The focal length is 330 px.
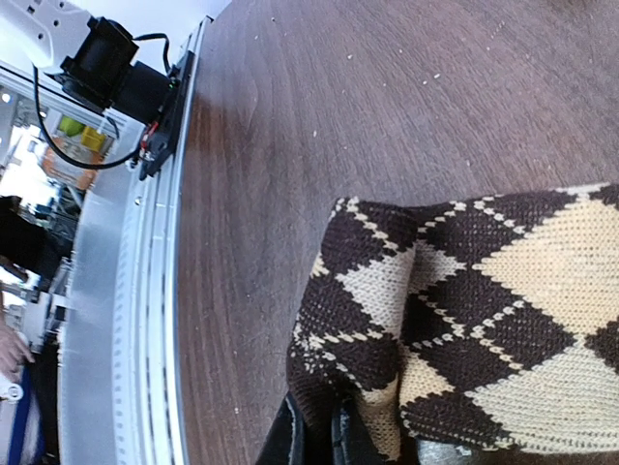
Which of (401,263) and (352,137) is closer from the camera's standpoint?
(401,263)

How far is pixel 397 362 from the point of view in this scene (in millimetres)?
82

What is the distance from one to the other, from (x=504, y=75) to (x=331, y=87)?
0.087 meters

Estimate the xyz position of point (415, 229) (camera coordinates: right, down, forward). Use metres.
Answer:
(0.027, 0.000, 0.085)

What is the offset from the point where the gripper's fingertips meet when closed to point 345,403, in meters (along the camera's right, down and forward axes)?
(0.007, -0.008, -0.012)

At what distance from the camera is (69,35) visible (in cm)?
20.8

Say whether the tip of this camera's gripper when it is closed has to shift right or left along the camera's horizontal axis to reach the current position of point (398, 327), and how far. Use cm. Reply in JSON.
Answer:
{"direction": "right", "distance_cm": 2.0}

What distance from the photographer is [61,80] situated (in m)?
0.237

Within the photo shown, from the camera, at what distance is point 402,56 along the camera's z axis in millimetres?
129

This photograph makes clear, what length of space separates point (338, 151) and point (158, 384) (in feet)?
0.612

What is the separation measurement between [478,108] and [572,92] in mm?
35

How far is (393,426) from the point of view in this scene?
0.081 meters

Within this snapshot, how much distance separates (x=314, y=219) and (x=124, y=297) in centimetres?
23.1

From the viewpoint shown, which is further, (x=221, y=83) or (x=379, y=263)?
(x=221, y=83)

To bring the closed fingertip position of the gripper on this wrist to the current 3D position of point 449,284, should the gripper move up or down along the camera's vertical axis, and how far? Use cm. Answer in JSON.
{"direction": "up", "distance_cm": 3.9}

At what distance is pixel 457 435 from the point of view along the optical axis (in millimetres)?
72

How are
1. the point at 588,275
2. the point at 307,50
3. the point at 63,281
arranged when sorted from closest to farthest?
the point at 588,275 < the point at 307,50 < the point at 63,281

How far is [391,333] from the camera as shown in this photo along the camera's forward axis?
79mm

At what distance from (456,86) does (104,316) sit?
37.7 cm

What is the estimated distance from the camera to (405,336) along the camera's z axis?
91mm

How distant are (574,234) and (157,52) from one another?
0.594 meters

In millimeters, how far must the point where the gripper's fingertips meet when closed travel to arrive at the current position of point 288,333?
39

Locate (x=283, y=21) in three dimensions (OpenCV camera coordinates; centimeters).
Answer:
(-2.4, -16.4, 22.2)

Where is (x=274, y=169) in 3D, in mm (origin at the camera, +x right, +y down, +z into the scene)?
(-21, -31, 166)

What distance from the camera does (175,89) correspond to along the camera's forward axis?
1.027ft

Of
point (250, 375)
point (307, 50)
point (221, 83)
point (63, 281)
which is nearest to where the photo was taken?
point (250, 375)
